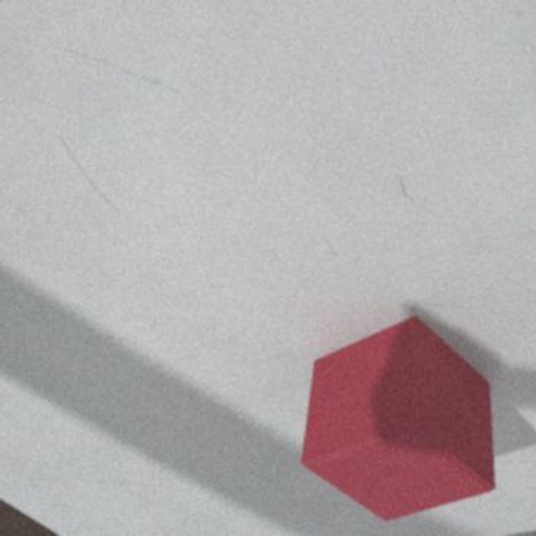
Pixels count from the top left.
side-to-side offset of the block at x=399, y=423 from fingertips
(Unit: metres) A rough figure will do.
It comes to 0.04 metres right.
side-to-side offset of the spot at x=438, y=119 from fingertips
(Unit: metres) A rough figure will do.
It comes to 0.05 metres right.
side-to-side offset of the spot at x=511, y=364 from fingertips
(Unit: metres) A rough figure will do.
It comes to 0.08 metres right.
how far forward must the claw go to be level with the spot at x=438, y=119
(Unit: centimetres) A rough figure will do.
Approx. 11 centimetres.
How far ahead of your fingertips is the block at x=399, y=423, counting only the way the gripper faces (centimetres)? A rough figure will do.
Around 9 centimetres to go.
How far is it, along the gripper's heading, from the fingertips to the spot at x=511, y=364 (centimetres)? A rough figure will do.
13 centimetres or so.
